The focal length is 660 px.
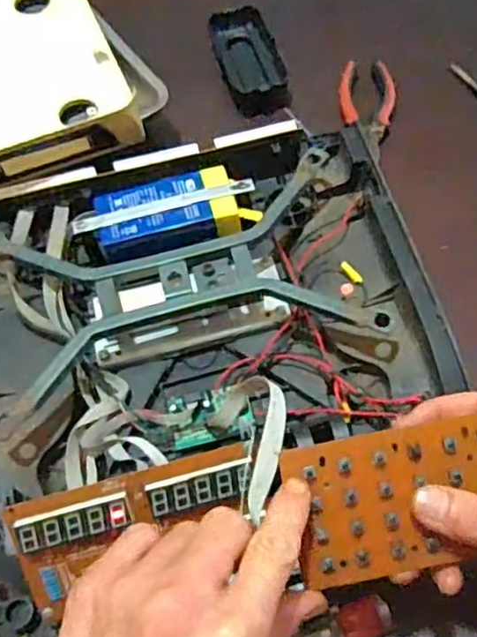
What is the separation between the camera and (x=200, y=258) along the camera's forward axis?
47.0 cm

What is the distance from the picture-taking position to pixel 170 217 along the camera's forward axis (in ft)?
1.624

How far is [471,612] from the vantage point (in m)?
0.382

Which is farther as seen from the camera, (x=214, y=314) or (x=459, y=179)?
(x=459, y=179)

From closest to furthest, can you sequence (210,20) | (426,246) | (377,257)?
(377,257) < (426,246) < (210,20)

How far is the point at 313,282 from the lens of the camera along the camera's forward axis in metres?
0.481

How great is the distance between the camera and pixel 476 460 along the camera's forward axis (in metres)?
0.311

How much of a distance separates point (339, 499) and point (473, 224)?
311 mm

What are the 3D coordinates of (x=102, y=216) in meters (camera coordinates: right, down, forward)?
(-0.096, -0.071, 0.498)

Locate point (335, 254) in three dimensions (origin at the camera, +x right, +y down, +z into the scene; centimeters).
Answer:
(7.2, -4.6, 48.7)

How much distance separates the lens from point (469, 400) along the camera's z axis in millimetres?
321

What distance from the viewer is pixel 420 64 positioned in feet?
2.074

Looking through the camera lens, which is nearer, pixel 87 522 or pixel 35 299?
pixel 87 522

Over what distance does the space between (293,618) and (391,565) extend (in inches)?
2.21

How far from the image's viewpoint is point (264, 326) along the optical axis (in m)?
0.472

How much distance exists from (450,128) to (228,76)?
0.699 ft

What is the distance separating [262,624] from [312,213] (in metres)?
0.357

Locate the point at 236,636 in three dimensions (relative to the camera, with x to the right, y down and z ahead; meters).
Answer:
(-0.001, 0.118, 0.233)

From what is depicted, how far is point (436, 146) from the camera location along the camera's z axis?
57.5 centimetres

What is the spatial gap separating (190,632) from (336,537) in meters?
0.102

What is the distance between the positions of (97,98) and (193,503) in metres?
0.366

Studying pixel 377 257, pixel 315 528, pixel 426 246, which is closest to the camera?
pixel 315 528

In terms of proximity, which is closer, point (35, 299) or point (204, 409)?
point (204, 409)
